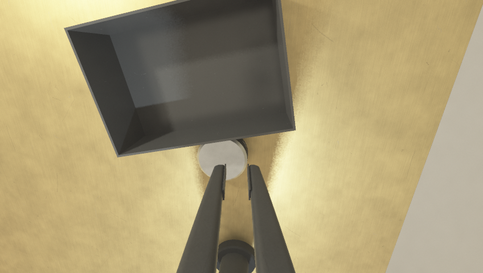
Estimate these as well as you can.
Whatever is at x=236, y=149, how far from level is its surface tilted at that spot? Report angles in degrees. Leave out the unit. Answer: 0
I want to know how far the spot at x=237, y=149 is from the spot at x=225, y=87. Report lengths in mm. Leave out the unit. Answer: 102
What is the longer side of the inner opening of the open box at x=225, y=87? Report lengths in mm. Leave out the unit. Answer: 251
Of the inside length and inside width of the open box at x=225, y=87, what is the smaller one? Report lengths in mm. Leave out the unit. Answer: 168
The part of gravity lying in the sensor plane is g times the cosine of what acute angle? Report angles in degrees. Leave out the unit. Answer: 69
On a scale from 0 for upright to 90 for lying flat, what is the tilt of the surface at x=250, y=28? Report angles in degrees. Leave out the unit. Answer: 90
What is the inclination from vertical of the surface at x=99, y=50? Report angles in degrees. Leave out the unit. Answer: 0
